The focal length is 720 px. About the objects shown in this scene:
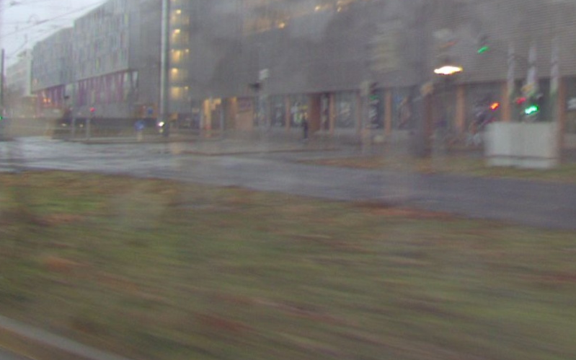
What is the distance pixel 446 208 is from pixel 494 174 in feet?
30.9

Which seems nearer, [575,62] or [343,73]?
[575,62]

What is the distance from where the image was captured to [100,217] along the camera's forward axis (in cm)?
1178

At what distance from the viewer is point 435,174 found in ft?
69.6

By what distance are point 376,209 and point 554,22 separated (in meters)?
39.9

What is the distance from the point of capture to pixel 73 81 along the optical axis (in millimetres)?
53238

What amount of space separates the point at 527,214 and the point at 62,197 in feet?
30.2

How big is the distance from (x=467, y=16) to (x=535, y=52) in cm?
899

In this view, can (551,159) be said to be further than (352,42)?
No

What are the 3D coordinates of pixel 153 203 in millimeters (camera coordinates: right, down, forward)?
(-2414, 394, 14014)

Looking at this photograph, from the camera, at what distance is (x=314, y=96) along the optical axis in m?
78.4

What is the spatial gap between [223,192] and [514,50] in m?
38.7

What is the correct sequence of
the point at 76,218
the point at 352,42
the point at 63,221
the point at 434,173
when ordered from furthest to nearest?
the point at 352,42, the point at 434,173, the point at 76,218, the point at 63,221

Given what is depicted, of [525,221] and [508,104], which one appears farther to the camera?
[508,104]

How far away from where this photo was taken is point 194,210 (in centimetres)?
1197

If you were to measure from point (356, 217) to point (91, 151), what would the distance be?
36.8 m

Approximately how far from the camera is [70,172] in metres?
24.3

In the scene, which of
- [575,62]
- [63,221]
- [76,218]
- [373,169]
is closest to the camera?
[63,221]

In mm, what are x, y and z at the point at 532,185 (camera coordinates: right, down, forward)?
(6228, 192, 17711)

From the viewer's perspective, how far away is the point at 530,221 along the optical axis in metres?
11.2

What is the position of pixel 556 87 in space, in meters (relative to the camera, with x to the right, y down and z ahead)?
(17.18, -5.60, 43.65)

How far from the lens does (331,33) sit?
7322 centimetres

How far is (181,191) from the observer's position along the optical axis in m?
16.5
